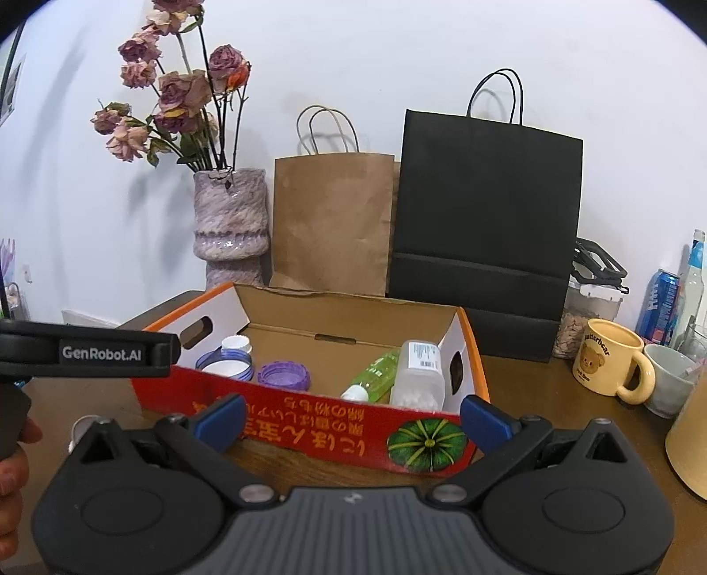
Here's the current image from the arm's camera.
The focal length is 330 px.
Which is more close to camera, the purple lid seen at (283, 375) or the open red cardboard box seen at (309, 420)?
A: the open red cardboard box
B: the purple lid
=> A
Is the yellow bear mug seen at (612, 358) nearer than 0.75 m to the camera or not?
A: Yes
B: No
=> A
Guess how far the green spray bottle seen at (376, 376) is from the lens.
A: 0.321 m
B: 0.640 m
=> A
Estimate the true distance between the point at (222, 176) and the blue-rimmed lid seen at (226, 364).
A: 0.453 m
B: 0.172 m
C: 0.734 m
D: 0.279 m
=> D
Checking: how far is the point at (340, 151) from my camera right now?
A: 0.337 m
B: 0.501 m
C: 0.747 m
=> B
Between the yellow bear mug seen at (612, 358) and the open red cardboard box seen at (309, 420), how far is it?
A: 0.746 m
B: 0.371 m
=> B
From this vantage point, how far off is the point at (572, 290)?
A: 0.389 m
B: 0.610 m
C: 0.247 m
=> A
